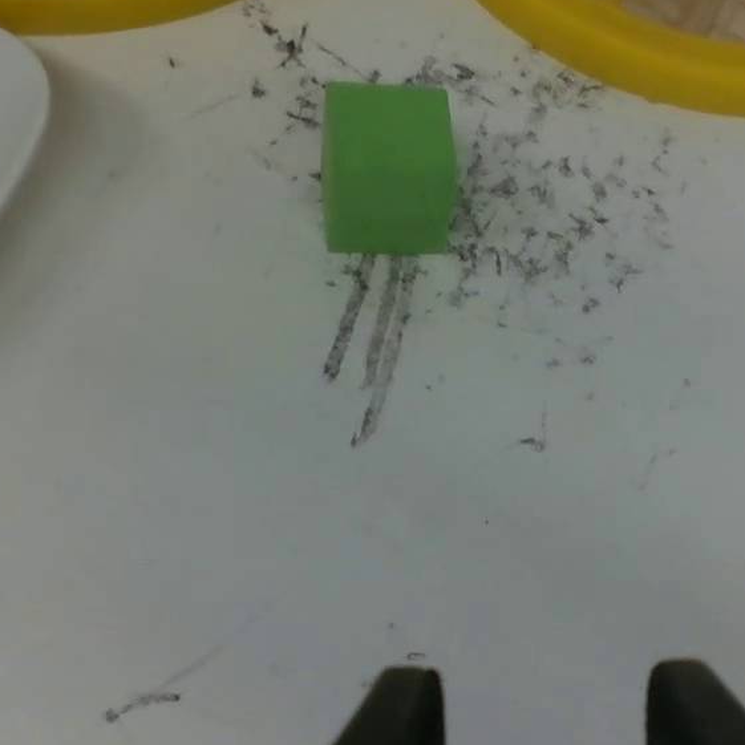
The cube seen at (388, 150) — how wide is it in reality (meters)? 0.037 meters wide.
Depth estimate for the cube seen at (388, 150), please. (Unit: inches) Close to 12.9 inches.
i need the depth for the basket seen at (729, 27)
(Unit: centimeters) Maybe 40.2 centimeters.
